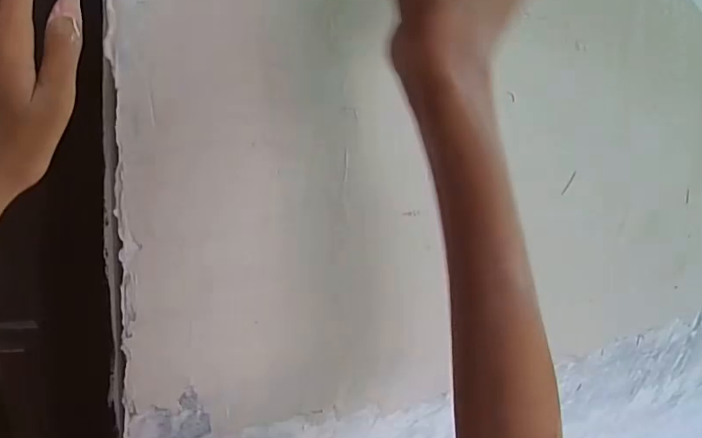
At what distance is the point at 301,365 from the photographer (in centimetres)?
42.4

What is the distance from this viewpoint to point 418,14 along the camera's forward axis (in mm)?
215

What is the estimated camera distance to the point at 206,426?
0.42m

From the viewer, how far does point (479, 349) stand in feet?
0.85

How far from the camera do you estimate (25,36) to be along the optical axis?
207 mm

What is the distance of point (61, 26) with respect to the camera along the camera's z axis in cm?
22.1

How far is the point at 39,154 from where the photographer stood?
0.23m

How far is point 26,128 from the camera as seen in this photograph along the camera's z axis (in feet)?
0.70
